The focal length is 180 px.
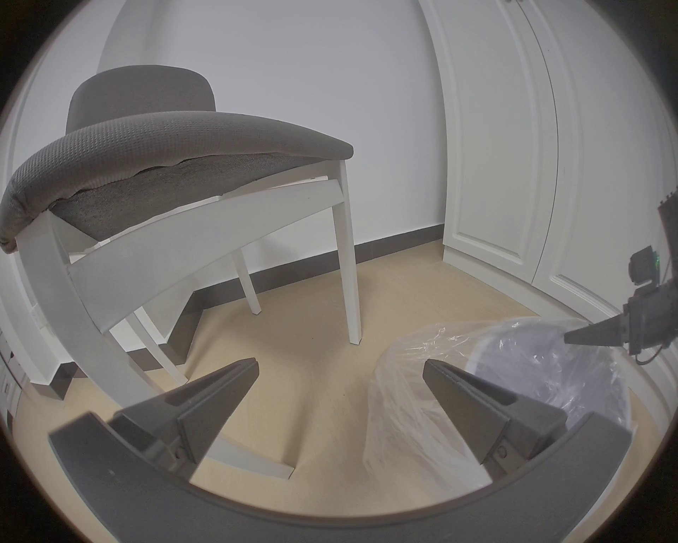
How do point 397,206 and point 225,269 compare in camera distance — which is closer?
point 225,269

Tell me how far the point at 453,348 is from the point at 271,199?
1.615 feet

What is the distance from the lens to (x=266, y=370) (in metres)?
0.405

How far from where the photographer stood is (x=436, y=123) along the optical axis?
682mm

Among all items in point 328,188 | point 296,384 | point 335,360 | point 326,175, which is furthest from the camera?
point 335,360

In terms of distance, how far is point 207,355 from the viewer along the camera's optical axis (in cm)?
44.8

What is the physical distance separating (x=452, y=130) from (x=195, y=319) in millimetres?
1181

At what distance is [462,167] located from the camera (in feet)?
1.719

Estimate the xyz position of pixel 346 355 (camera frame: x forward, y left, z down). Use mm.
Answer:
(430, -20, 206)

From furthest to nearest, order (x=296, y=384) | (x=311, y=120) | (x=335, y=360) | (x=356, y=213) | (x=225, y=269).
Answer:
(x=356, y=213) > (x=225, y=269) > (x=311, y=120) > (x=335, y=360) > (x=296, y=384)

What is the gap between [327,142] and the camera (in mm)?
177

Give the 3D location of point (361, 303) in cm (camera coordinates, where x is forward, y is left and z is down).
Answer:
(60.2, -7.5, 10.3)

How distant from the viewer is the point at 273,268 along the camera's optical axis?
0.706 metres

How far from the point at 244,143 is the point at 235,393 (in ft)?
0.453

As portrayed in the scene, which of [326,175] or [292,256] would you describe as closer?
[326,175]

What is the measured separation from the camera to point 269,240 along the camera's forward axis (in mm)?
661

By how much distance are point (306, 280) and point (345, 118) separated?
2.199 ft

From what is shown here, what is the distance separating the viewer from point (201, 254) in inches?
3.76

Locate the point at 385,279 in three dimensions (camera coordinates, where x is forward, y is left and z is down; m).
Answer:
(0.716, -0.185, 0.027)

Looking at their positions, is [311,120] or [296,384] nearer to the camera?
[296,384]

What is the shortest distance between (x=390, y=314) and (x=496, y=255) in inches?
16.99

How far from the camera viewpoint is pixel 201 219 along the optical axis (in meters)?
0.087

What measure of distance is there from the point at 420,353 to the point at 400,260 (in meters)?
0.515
